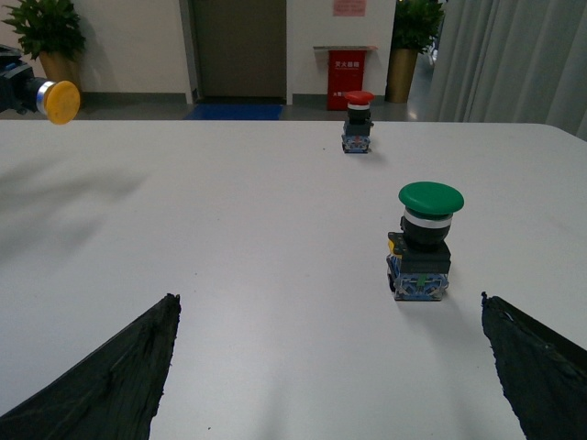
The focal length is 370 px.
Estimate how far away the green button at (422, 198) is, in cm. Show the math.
True size ≈ 3.7 cm
Endpoints: (399, 198), (463, 198)
Size in the image = 463 - 399 = 64 px
Distance = focal length * true size / size in the image = 370 * 3.7 / 64 = 21.4 cm
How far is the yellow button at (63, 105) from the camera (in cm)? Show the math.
True size ≈ 3.3 cm
Endpoints: (53, 85), (70, 119)
Size in the image = sqrt((70 - 53)^2 + (119 - 85)^2) = 38 px
Distance = focal length * true size / size in the image = 370 * 3.3 / 38 = 32.1 cm
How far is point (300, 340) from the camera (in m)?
0.222
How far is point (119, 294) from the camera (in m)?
0.256
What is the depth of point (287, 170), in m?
0.443
